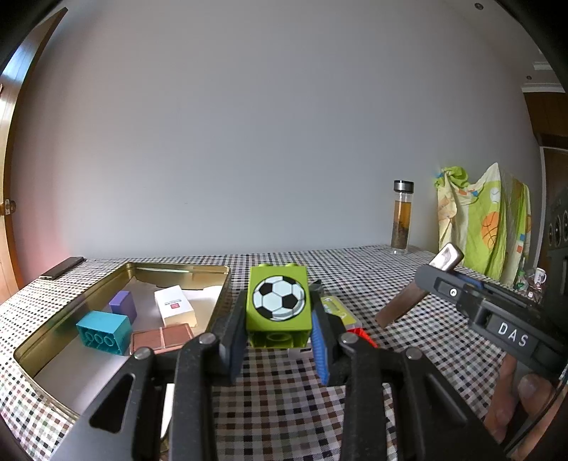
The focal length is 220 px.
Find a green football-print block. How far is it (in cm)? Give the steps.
Position in the image: (279, 306)
Edges: (246, 306), (310, 306)
Size in the image = 310 - 246 = 64 px
Actual size ~ 3.1 cm
Depth = focal length * actual size / size in the image = 220 * 3.1 / 64 = 10.7 cm
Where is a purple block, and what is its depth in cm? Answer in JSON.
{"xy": [121, 304], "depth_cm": 20.4}
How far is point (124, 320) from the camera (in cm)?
18.5
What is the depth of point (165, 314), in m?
0.219
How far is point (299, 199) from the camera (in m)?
0.570
